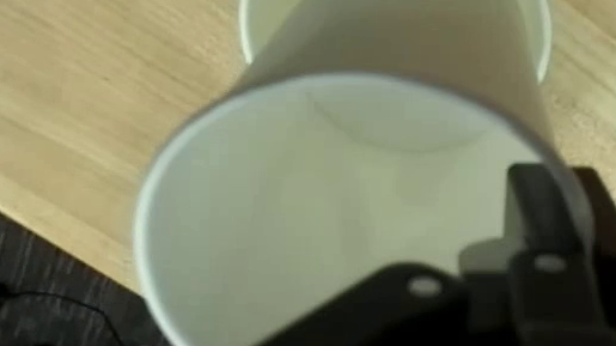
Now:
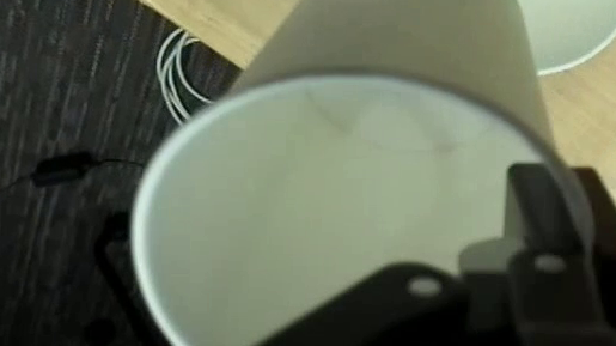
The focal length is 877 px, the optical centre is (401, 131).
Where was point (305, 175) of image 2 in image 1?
moved
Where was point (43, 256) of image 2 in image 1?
out of view
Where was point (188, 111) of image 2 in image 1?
hidden
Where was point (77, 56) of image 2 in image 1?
out of view
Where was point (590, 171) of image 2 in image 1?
on the gripper
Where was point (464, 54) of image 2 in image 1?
moved
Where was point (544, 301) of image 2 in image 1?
on the gripper
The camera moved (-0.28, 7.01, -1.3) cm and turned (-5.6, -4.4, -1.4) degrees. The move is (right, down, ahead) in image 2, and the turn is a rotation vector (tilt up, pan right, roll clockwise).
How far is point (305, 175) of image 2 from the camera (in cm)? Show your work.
In image 1: it moved, so can't triangulate
Depth ~ 21.1 cm
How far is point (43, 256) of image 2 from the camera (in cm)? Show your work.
In image 1: out of view, so can't triangulate
Depth ~ 210.6 cm
